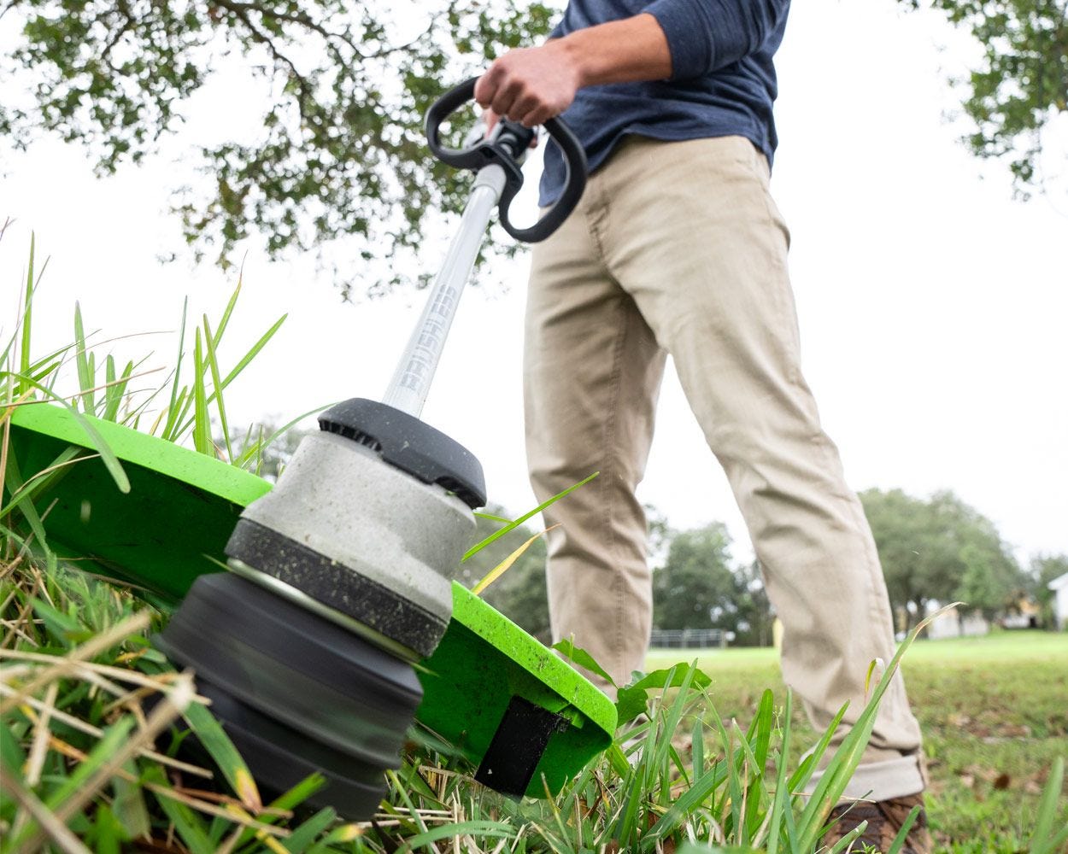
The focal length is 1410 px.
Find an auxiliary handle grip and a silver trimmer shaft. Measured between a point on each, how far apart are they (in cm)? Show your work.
Auxiliary handle grip: at (509, 162), depth ~ 149.6 cm
Silver trimmer shaft: at (444, 298), depth ~ 128.5 cm
Gap across the image ~ 17.3 cm
Depth gap = 149.6 - 128.5 = 21.1 cm
Straight-line distance = sqrt(gap across the image**2 + depth gap**2) = sqrt(17.3**2 + 21.1**2) = 27.3 cm
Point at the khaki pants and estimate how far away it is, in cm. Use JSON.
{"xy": [743, 398], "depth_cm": 165.8}
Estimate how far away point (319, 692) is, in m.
0.96
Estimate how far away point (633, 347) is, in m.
1.95
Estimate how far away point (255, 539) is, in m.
1.01
